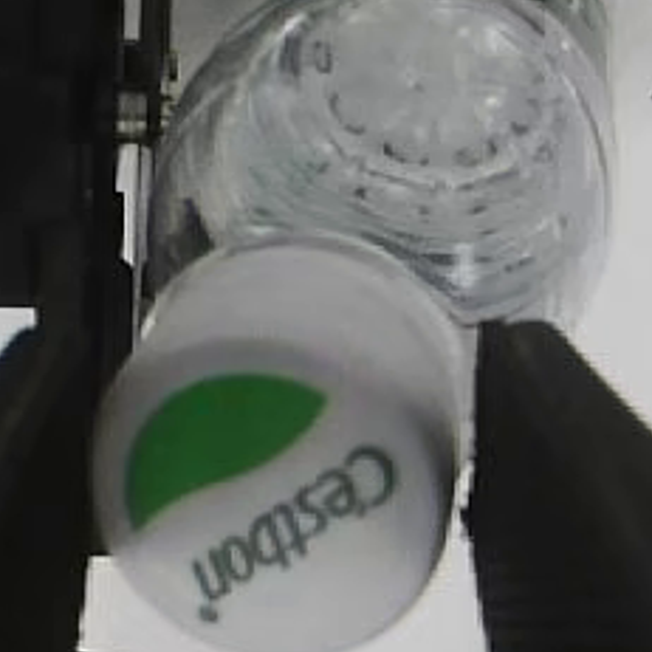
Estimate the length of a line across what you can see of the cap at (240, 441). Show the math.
Actual size ~ 3.0 cm
Edge pixels: (100, 422), (461, 473)
Size in pixels = sqrt((461 - 100)**2 + (473 - 422)**2) = 365 px
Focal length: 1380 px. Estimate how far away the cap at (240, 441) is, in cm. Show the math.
Depth = focal length * actual size / size in pixels = 1380 * 3.0 / 365 = 11.3 cm
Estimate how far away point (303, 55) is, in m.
0.181
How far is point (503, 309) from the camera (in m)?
0.181
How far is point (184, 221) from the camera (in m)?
0.177
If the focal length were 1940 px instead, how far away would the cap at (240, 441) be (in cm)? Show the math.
Depth = focal length * actual size / size in pixels = 1940 * 3.0 / 365 = 15.9 cm
